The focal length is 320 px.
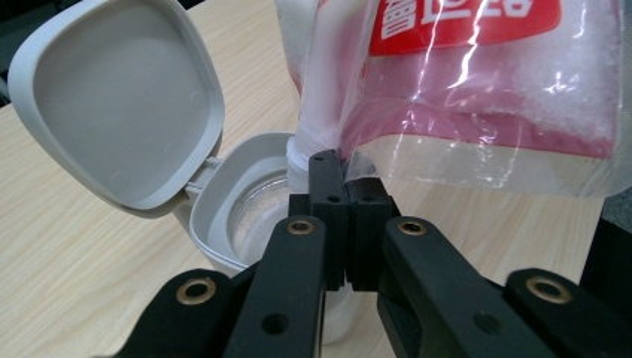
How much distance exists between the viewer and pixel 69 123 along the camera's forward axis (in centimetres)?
10.3

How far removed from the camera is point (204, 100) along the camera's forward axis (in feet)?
0.527

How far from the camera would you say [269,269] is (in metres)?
0.063

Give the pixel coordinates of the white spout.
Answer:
(313,134)

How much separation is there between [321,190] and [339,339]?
0.469 ft

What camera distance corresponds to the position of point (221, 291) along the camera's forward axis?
6.0 centimetres

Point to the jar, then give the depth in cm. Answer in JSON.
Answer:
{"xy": [243, 214], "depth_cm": 17.1}

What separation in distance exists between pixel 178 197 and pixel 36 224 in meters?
0.222

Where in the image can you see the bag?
(477, 82)

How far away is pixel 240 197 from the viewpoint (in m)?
0.168

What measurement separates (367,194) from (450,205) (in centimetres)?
18.5

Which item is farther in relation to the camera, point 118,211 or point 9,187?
point 9,187

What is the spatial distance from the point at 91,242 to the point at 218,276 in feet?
0.846

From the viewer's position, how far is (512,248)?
22.3cm

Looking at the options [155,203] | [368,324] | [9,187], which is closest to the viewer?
[155,203]

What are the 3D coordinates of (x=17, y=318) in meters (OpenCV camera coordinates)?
(-0.211, 0.098, 0.227)

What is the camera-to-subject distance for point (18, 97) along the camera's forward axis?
0.090 metres

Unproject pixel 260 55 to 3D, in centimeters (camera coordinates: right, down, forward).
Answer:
(-7.2, -15.9, 41.6)

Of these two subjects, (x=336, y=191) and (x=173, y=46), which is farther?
(x=173, y=46)

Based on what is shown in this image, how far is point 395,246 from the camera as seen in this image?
0.071 meters
